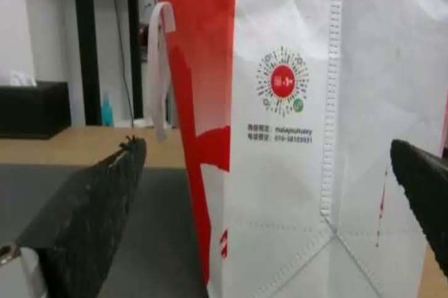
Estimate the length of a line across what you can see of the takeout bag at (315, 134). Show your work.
Actual span ≈ 25.3 cm
Opposite edges: (181, 132), (444, 137)
Span in pixels = √((444 − 181)² + (137 − 132)²) = 263 px
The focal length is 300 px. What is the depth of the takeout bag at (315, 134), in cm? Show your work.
Distance = focal length × actual span / span in pixels = 300 × 25.3 / 263 = 28.9 cm
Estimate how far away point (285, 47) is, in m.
0.26
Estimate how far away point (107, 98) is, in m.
1.19
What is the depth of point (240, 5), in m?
0.26
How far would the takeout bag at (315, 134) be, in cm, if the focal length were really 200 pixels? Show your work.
Distance = focal length × actual span / span in pixels = 200 × 25.3 / 263 = 19.2 cm
